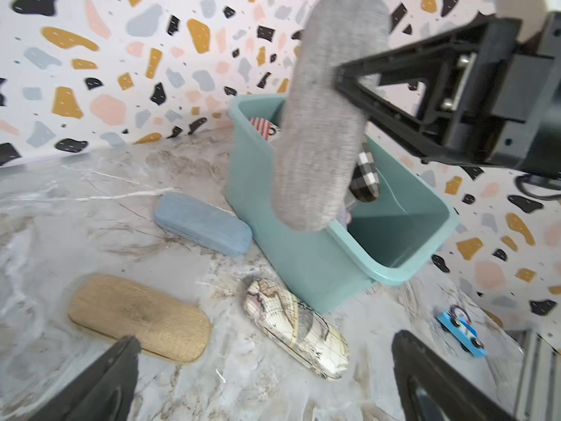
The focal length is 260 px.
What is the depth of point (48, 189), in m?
0.392
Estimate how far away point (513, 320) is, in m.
0.541
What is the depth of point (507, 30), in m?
0.124
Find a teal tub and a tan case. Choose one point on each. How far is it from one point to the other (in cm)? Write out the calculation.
Teal tub: at (328, 263), depth: about 31.3 cm
Tan case: at (116, 307), depth: about 29.2 cm
Offset across the image: about 24.9 cm
Depth offset = 31.3 - 29.2 = 2.1 cm
Straight-line distance = sqrt(offset across the image^2 + depth offset^2) = sqrt(24.9^2 + 2.1^2) = 25.0 cm
